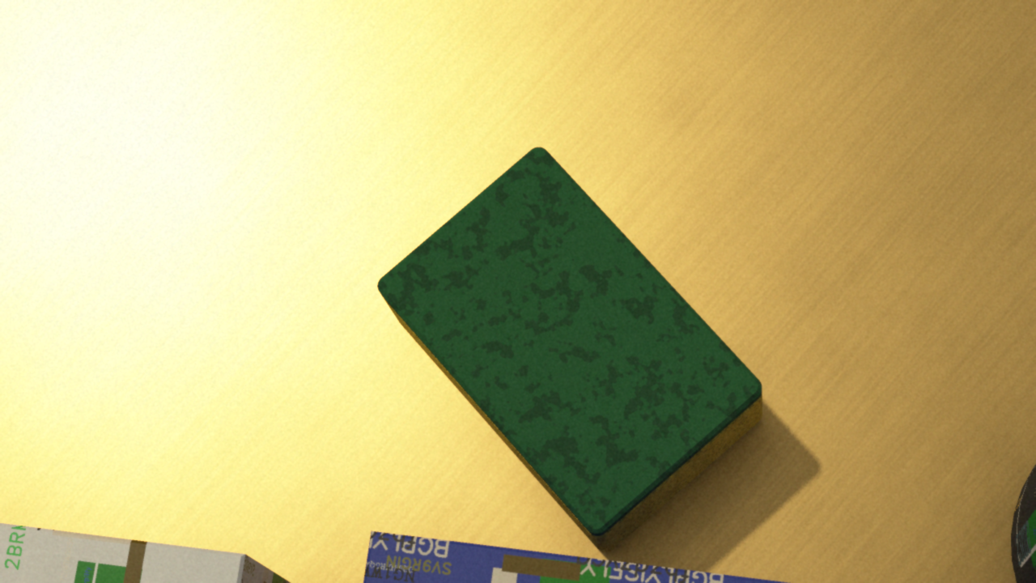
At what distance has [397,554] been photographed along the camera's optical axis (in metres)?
0.533

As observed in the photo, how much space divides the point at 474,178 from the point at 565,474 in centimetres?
10.2

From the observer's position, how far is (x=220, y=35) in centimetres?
65.5

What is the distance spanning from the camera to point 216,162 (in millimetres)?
646

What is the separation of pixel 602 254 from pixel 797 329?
6.3 cm

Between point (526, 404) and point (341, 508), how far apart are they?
0.068 metres

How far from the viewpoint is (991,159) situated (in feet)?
2.041

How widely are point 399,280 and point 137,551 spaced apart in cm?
9.8

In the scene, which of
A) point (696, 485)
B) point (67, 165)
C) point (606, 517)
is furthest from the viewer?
point (67, 165)

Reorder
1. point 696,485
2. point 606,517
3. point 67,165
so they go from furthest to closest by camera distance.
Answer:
point 67,165
point 696,485
point 606,517

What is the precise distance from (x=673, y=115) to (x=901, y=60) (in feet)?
0.212

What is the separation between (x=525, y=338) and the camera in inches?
23.06

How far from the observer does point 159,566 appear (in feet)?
1.815

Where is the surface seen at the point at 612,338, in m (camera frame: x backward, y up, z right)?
(-0.583, -0.012, 0.024)

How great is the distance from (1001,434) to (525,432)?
0.128 m

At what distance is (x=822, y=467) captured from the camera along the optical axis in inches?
23.86

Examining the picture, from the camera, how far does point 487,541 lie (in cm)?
61.1

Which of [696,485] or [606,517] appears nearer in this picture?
[606,517]

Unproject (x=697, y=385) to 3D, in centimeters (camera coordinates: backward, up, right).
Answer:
(-57.8, -2.4, 4.5)

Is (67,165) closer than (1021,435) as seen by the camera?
No

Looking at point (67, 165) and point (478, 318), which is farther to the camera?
point (67, 165)

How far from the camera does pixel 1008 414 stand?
1.983 ft

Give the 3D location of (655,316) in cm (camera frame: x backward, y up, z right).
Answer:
(-58.4, -0.6, 3.5)
